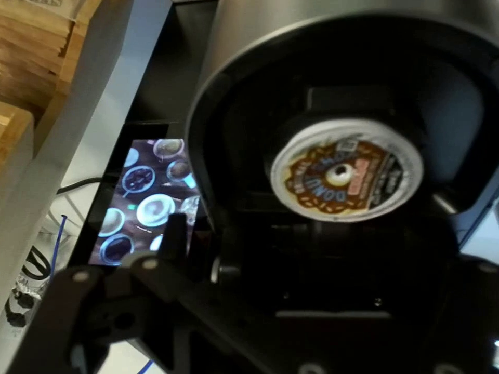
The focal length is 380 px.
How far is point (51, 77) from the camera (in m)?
0.28
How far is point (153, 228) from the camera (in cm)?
21.7
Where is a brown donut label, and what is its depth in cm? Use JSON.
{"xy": [312, 185], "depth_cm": 14.1}
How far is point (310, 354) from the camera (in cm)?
7.3
